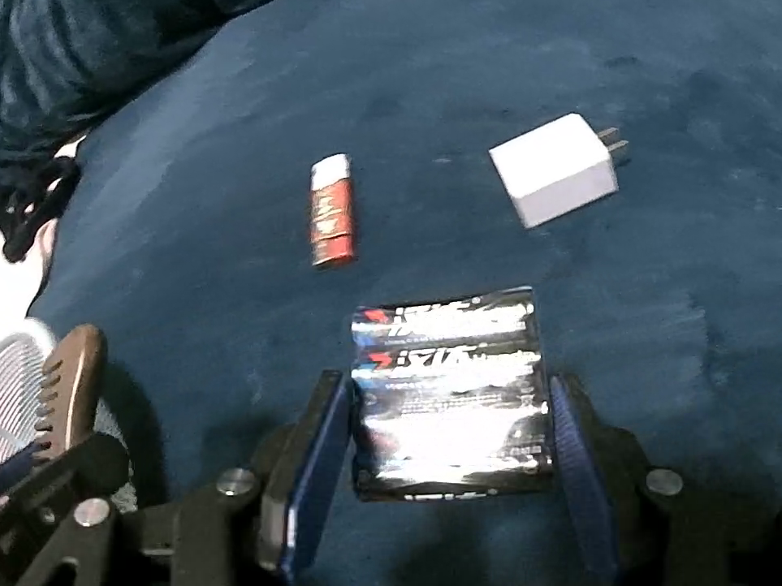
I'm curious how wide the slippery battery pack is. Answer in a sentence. Side to side, the width of the slippery battery pack is about 4.5 cm.
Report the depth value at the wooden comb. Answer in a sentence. The camera is separated from the wooden comb by 11.9 cm.
